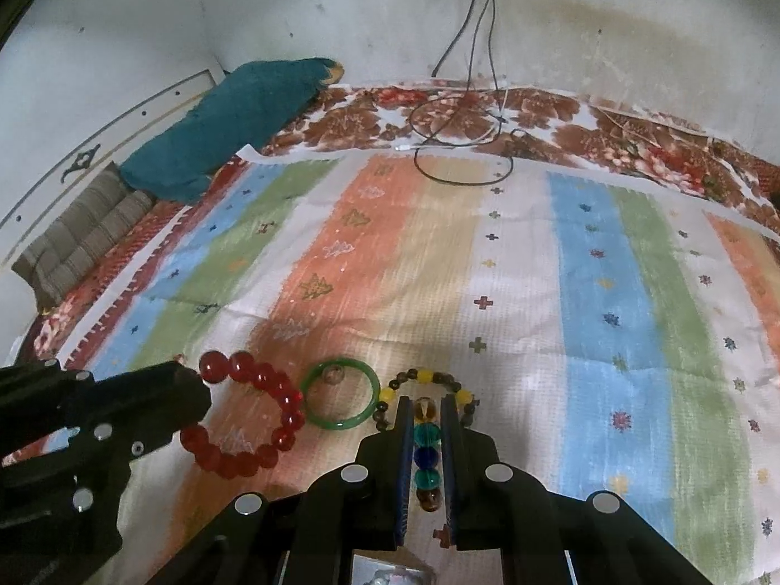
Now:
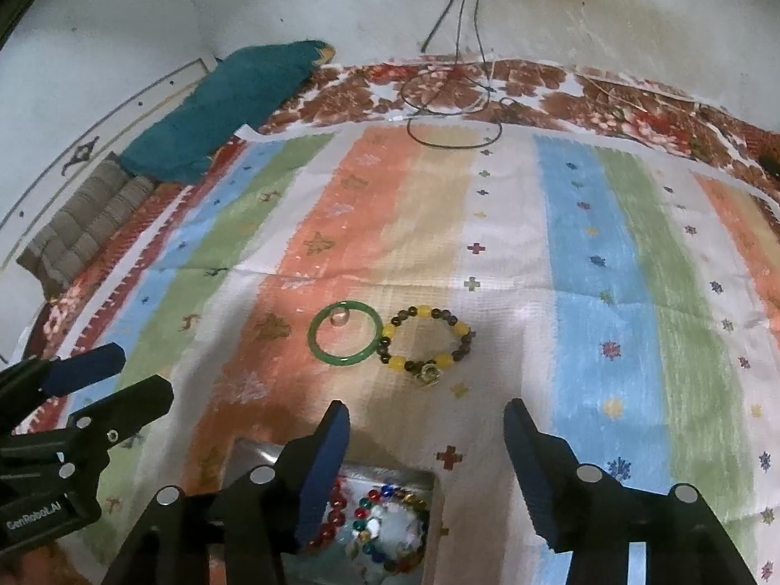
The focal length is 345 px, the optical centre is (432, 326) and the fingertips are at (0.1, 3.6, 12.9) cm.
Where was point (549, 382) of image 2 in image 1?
[555, 459]
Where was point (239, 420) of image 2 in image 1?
[225, 483]
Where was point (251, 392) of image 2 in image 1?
[238, 452]
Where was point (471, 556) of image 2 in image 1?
out of view
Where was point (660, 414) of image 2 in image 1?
[666, 487]
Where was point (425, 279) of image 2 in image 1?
[428, 336]
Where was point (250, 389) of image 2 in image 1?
[237, 449]
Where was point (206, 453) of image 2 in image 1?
[191, 514]
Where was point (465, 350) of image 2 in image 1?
[467, 422]
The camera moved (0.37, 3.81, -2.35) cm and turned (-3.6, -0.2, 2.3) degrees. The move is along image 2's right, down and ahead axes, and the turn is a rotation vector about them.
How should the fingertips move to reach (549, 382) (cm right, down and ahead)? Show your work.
Same point in image 1: (555, 459)
Lens distortion: too large to triangulate
Depth by eye ≈ 27.4 cm
Right of the camera ≈ 9.9 cm
Down from the camera ≈ 4.6 cm
From the fingertips = (right, down, depth) − fingertips = (9.9, 4.6, 27.4) − (0.1, 3.6, 12.9) = (9.8, 1.0, 14.5) cm
Between the fingers? no
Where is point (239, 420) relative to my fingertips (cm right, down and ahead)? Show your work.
Same point in image 1: (225, 483)
Lens distortion: too large to triangulate
Depth by eye ≈ 26.0 cm
Right of the camera ≈ -16.9 cm
Down from the camera ≈ 8.2 cm
From the fingertips = (right, down, depth) − fingertips = (-16.9, 8.2, 26.0) − (0.1, 3.6, 12.9) = (-17.0, 4.6, 13.1) cm
Between the fingers? no
